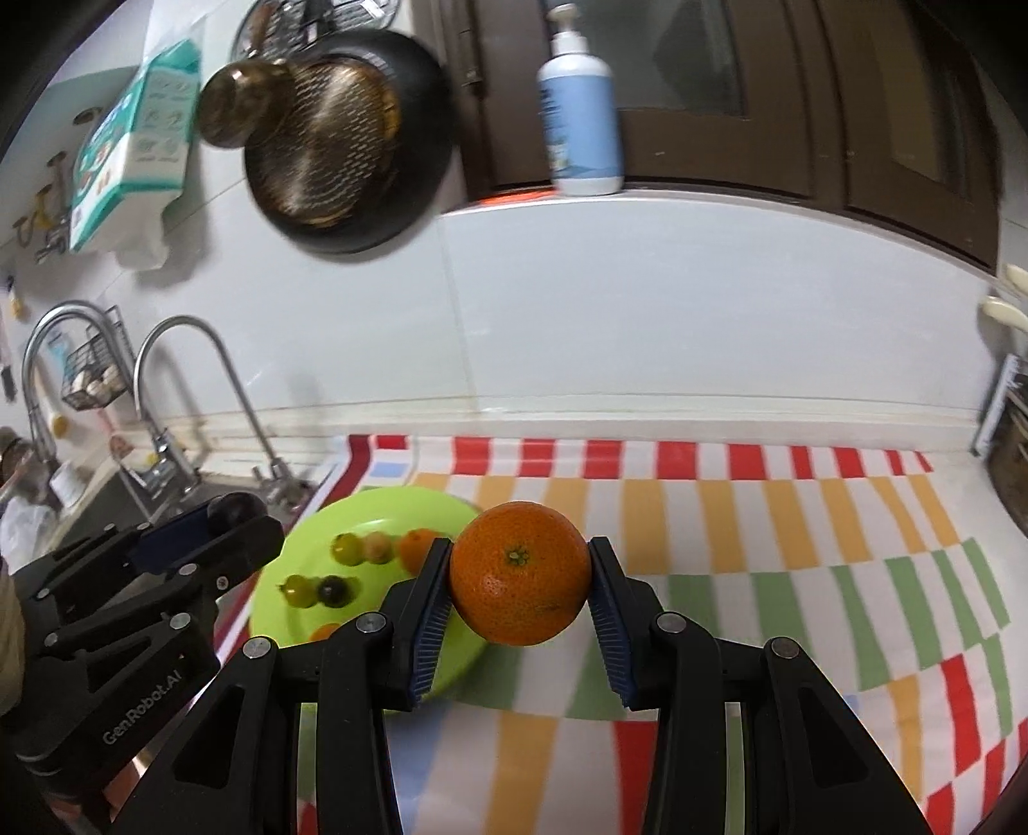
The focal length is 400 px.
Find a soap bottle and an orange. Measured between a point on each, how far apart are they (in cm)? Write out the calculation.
Soap bottle: pixel (594, 146), depth ≈ 25.2 cm
Orange: pixel (519, 563), depth ≈ 9.7 cm
Gap across the image ≈ 27.8 cm
Depth gap = 25.2 - 9.7 = 15.5 cm
Total distance = √(gap across the image² + depth gap²) = √(27.8² + 15.5²) = 31.8 cm
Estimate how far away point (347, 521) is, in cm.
34.3
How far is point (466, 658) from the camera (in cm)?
22.3
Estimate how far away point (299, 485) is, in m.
0.43
